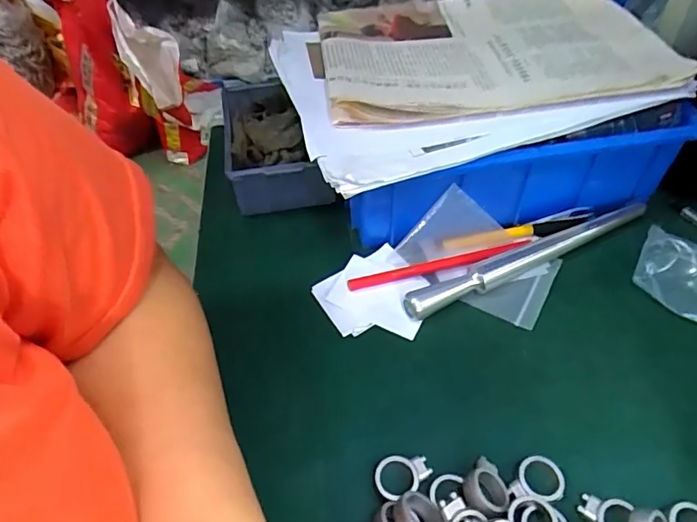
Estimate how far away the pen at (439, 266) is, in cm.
39.8
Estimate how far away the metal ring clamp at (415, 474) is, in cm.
29.2
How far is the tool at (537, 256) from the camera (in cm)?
39.9
